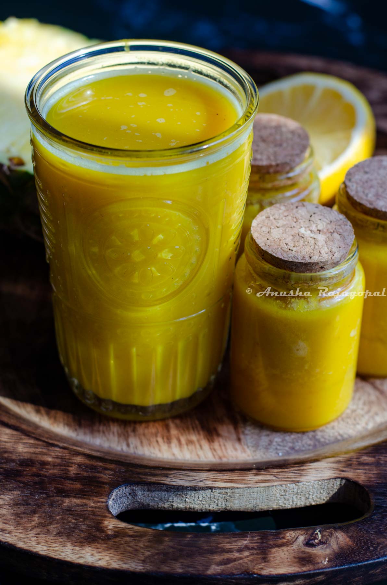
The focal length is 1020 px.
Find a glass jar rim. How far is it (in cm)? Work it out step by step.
Location: (154, 49)
Endpoints: (24, 97), (257, 93)
Size in pixels = √((257 − 24)² + (97 − 93)²) = 233 px
True size ≈ 8.0 cm
Depth = focal length × true size / size in pixels = 1020 × 8.0 / 233 = 35.0 cm
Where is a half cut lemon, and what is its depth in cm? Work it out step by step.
Location: (325, 122)
Endpoints: (290, 75), (356, 162)
Size in pixels = √((356 − 290)² + (162 − 75)²) = 109 px
True size ≈ 5.3 cm
Depth = focal length × true size / size in pixels = 1020 × 5.3 / 109 = 49.6 cm
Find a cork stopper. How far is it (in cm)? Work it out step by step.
Location: (303, 236)
Endpoints: (251, 230), (353, 241)
Size in pixels = √((353 − 251)² + (241 − 230)²) = 103 px
True size ≈ 3.6 cm
Depth = focal length × true size / size in pixels = 1020 × 3.6 / 103 = 35.7 cm
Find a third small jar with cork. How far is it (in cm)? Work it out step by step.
Location: (296, 317)
Endpoints: (289, 429), (305, 203)
Size in pixels = √((305 − 289)² + (429 − 203)²) = 227 px
True size ≈ 8.1 cm
Depth = focal length × true size / size in pixels = 1020 × 8.1 / 227 = 36.4 cm
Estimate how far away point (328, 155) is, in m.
0.481
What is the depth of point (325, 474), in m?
0.362
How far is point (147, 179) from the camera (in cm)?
32.0
